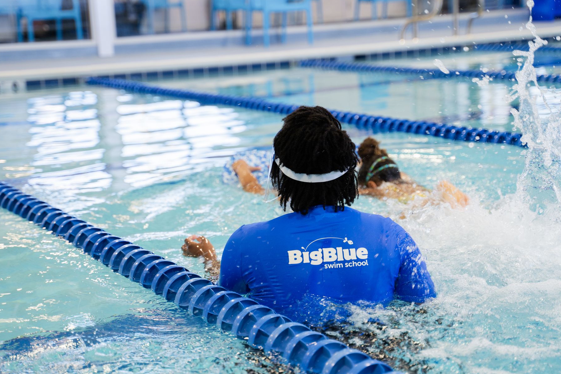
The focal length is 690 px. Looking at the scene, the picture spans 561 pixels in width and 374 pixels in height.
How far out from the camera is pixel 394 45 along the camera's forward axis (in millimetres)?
10490

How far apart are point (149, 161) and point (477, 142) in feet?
7.83

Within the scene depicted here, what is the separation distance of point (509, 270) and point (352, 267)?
860 millimetres

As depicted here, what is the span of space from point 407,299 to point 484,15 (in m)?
12.6

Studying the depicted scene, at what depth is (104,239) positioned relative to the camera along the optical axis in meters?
3.05

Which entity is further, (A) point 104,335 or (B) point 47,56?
(B) point 47,56

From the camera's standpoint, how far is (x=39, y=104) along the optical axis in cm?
785

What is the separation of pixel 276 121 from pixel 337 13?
7.11 m

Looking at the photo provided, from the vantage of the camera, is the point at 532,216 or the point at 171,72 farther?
the point at 171,72

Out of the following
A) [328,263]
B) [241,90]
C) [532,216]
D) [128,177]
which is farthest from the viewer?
[241,90]

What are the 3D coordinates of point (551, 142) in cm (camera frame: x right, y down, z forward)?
(130, -22, 331)

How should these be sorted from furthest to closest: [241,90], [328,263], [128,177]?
[241,90] > [128,177] > [328,263]

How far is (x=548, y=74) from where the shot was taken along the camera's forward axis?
7.66 metres

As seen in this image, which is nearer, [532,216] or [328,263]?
[328,263]

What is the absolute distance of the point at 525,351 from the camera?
197cm

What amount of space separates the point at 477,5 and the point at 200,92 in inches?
299

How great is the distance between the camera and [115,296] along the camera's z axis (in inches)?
102

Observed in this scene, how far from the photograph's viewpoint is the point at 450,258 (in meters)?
2.64

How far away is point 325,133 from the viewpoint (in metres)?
1.84

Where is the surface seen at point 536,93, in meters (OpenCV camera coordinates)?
(2.49, -0.90, 6.69)

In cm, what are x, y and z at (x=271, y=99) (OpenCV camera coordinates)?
(-10, -96, 751)

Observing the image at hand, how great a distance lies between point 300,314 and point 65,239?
64.7 inches

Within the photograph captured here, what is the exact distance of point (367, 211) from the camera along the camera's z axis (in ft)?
11.8
